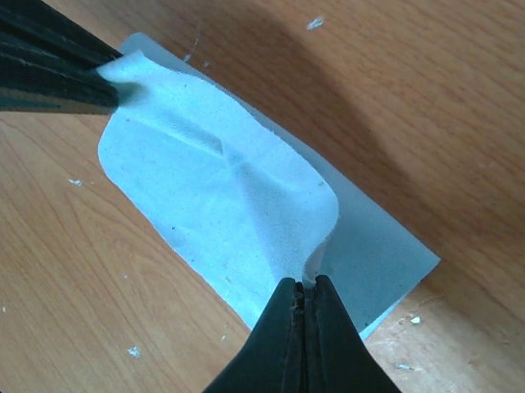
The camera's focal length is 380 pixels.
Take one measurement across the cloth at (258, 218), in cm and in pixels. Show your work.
True span ~ 10.6 cm
Endpoints: (128, 106), (378, 322)
Span in the image = sqrt((378 - 128)**2 + (322 - 106)**2) = 330 px
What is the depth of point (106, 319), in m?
0.169
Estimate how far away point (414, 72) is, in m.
0.112
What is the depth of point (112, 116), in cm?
16.0
